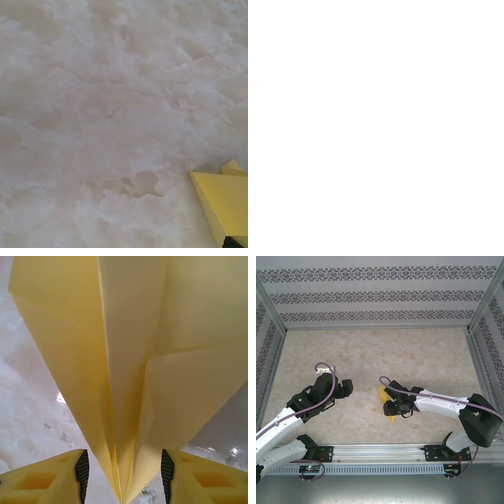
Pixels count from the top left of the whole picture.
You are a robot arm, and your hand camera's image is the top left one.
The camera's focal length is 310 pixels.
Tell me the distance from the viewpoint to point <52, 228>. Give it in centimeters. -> 26.5 centimeters
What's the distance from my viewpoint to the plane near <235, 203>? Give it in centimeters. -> 30.8 centimeters
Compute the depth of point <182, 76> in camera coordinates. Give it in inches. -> 15.4 inches
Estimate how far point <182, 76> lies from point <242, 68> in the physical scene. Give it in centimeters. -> 9.9 centimeters
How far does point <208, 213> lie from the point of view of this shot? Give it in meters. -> 0.313 meters
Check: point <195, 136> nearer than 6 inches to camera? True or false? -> false
